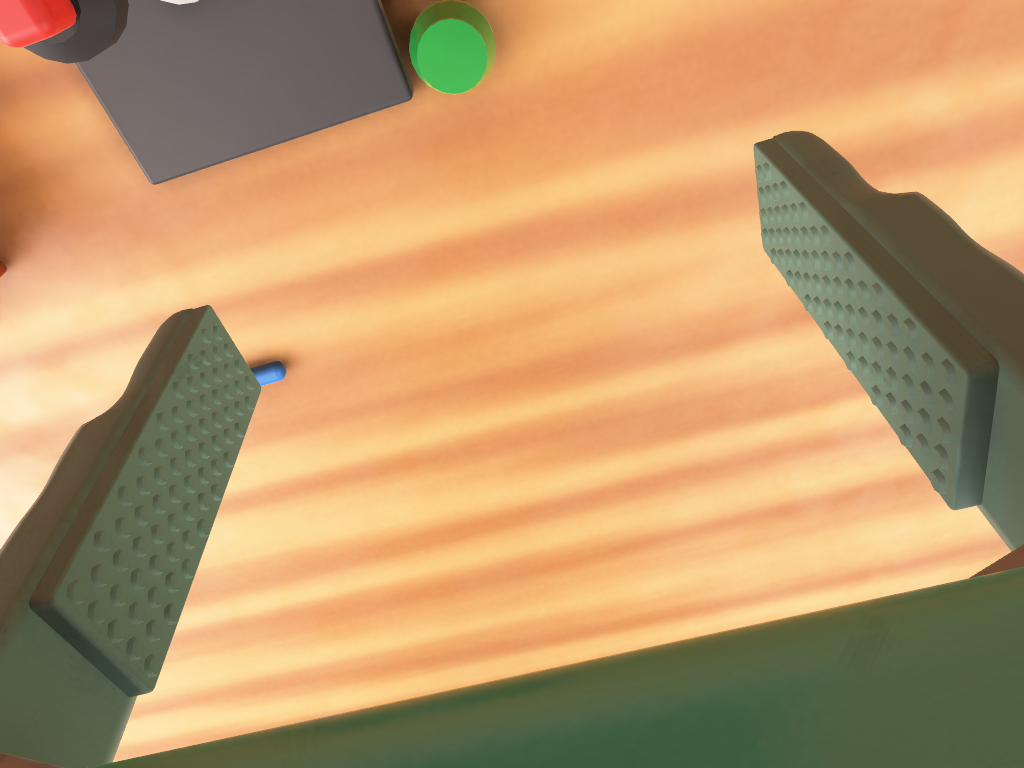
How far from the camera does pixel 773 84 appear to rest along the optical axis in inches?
10.51

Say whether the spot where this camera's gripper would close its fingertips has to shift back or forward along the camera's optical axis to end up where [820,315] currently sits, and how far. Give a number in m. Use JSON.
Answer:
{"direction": "back", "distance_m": 0.025}

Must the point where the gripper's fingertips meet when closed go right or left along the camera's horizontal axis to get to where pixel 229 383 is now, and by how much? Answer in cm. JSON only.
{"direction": "left", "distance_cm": 5.0}

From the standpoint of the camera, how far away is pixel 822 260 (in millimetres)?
109

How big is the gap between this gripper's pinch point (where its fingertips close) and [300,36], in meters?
0.146

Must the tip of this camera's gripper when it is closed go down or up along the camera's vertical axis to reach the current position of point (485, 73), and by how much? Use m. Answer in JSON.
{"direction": "up", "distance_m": 0.081}

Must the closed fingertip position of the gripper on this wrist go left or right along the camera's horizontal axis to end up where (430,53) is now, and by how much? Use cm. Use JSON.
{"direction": "left", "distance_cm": 2.0}

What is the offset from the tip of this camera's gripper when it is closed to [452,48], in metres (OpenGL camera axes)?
(-0.013, 0.083, -0.087)

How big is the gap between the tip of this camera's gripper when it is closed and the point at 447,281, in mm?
165

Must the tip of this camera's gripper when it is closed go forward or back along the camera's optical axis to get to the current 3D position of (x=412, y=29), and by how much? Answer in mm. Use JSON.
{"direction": "forward", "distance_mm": 93}

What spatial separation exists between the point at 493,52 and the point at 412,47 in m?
0.026

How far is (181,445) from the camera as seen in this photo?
0.401ft

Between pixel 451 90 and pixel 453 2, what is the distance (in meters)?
0.026

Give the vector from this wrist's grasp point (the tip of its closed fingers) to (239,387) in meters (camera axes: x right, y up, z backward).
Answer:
(-0.048, -0.021, -0.002)

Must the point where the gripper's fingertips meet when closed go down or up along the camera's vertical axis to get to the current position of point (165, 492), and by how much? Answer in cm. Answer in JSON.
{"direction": "down", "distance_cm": 3.8}

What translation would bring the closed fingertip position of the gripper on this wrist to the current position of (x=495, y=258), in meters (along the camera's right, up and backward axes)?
(-0.002, 0.030, -0.157)

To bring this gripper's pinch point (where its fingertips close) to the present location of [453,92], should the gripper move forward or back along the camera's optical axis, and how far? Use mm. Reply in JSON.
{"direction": "forward", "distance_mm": 96}

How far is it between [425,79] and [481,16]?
0.026 m

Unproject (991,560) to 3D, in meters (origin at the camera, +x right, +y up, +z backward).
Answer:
(0.280, -0.103, -0.437)

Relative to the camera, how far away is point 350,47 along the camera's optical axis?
0.243 m
